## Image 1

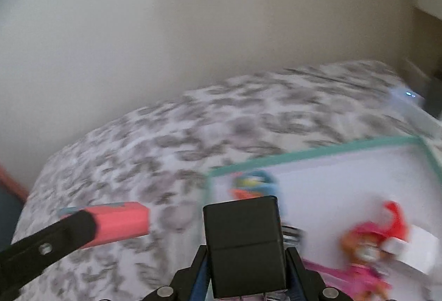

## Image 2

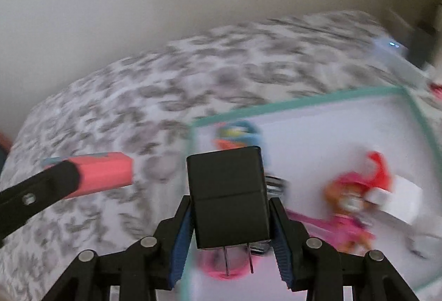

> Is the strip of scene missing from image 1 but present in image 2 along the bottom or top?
Bottom.
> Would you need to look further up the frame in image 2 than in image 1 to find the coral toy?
Yes.
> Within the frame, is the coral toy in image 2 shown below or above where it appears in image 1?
Above.
